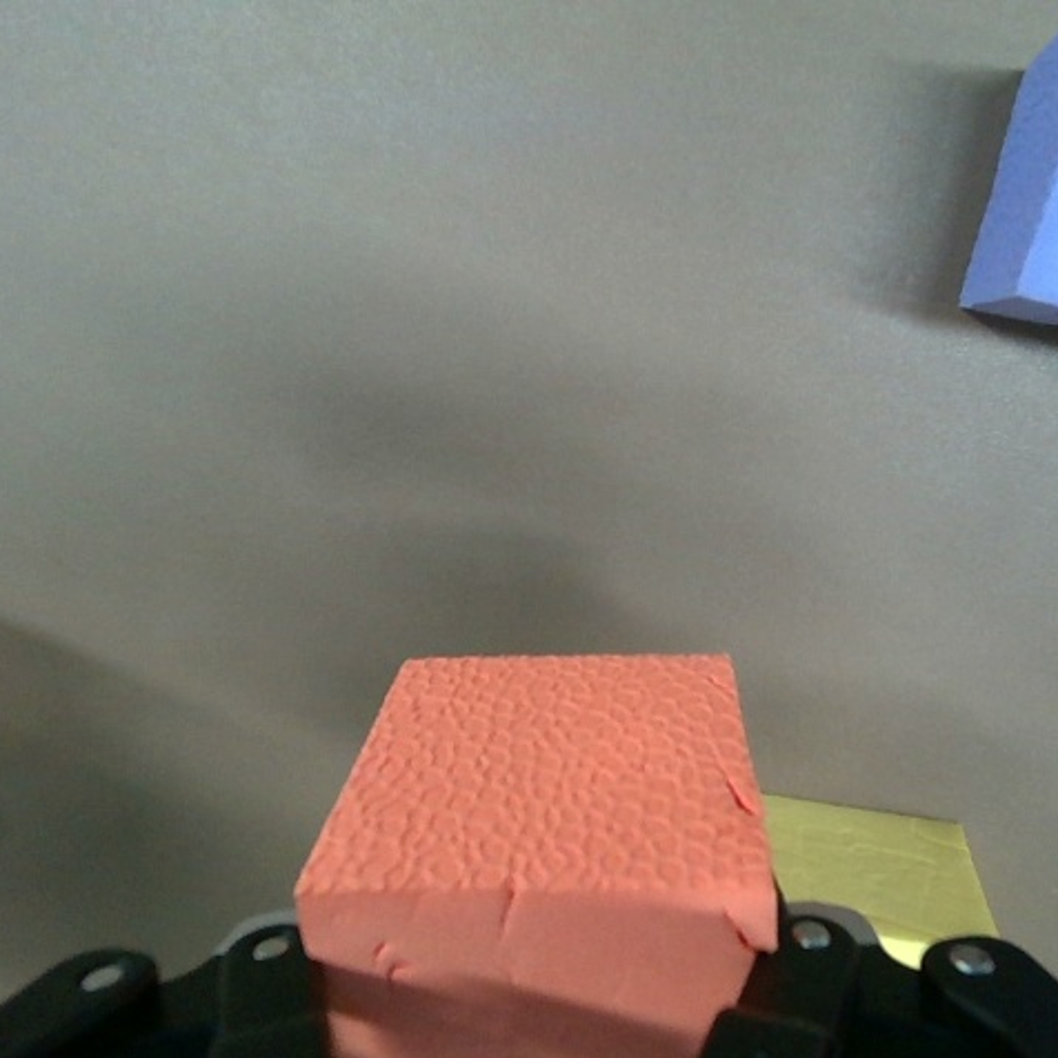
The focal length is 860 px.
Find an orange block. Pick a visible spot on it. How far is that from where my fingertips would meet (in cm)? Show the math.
Where the fingertips would meet: pixel (564, 850), depth ≈ 16.4 cm
Orange block: pixel (534, 887), depth ≈ 10.0 cm
Ahead = object depth - fingertip depth = 10.0 - 16.4 = -6.4 cm
Right of the fingertips ≈ 0.1 cm
Down from the fingertips ≈ -1.9 cm
Straight-line distance = √(ahead² + right² + down²) = √((-6.4)² + 0.1² + (-1.9)²) = 6.7 cm
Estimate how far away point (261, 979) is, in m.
0.105
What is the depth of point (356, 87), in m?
0.238
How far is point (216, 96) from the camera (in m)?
0.245
